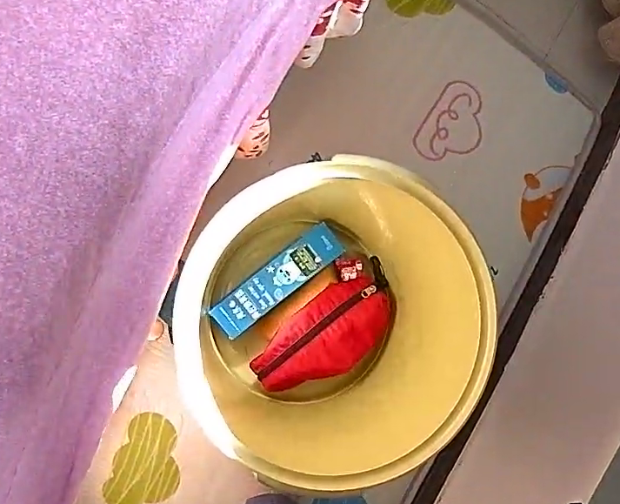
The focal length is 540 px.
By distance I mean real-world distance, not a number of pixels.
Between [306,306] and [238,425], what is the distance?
0.651ft

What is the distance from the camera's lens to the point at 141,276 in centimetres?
31.5

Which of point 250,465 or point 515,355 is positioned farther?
point 515,355

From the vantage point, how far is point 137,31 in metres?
0.189

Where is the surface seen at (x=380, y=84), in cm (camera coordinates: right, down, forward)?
(9.0, -23.8, 72.9)

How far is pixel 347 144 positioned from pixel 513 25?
1.165 feet

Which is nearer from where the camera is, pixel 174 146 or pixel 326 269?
pixel 174 146

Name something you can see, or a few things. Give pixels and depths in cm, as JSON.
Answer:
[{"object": "cartoon-print floor mat", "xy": [470, 89], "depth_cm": 75.2}, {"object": "blue box", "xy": [276, 289], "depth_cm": 63.2}, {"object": "red zippered pouch", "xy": [328, 345], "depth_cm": 63.7}, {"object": "yellow bin", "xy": [463, 400], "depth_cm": 45.4}]

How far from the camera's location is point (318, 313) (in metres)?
0.639

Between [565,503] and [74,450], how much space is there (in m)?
0.435

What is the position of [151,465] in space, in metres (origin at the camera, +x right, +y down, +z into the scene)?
(-0.219, 0.269, 0.651)

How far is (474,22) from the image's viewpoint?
76.2 centimetres

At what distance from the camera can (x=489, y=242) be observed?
2.444ft

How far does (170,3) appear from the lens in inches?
7.53

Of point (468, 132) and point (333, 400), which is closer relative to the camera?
point (333, 400)

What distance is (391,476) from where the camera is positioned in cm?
43.2

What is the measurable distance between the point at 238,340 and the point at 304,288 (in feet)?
0.336

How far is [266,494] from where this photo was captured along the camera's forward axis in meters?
0.640
